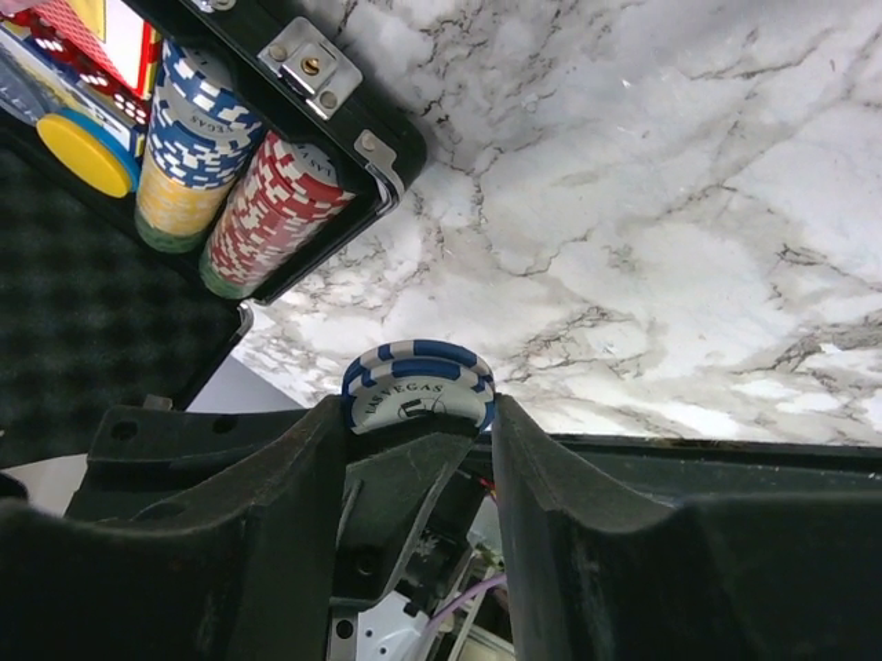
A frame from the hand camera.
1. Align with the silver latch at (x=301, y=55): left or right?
left
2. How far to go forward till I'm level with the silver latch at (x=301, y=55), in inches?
3.9 inches
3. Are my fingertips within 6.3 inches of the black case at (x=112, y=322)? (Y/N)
N
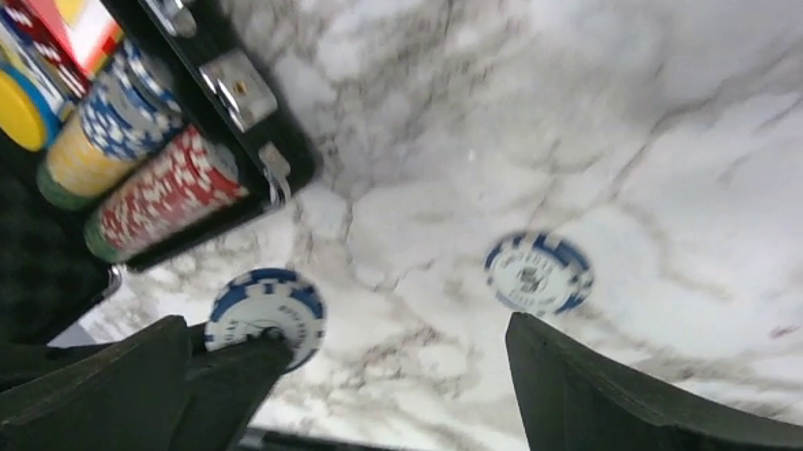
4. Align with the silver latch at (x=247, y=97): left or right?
left
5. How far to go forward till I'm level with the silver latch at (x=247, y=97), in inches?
4.4 inches
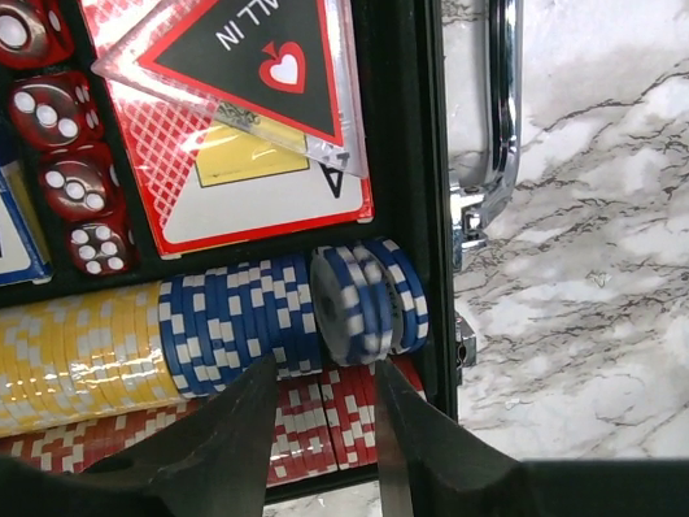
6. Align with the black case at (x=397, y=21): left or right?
right
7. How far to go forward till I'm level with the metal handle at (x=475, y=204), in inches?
1.7 inches
